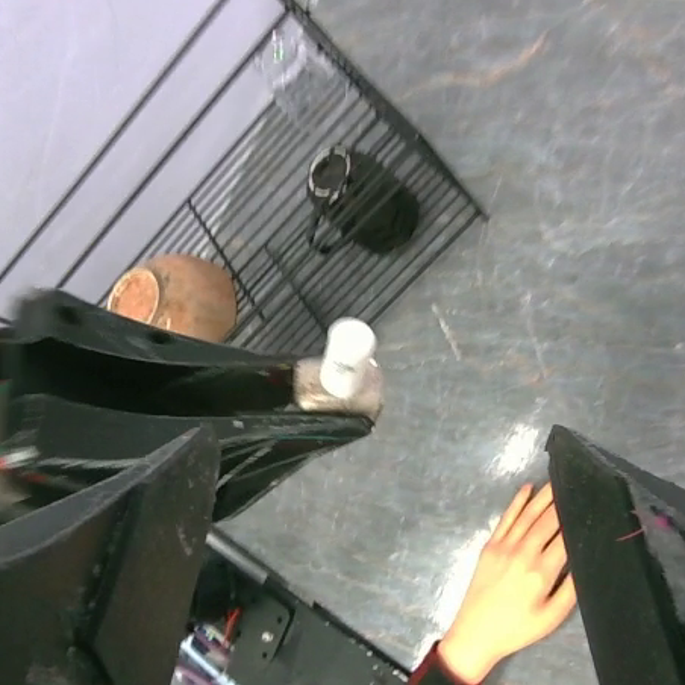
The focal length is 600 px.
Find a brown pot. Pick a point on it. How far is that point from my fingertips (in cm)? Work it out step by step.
Where the fingertips would meet: pixel (383, 439), depth ≈ 14.9 cm
Brown pot: pixel (184, 294), depth ≈ 52.3 cm
Ahead = object depth - fingertip depth = 52.3 - 14.9 = 37.4 cm
Right of the fingertips ≈ -18.1 cm
Down from the fingertips ≈ -7.5 cm
Total distance = √(ahead² + right² + down²) = √(37.4² + (-18.1)² + (-7.5)²) = 42.2 cm
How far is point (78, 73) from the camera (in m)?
0.662
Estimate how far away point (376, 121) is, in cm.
69.8
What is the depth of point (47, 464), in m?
0.175
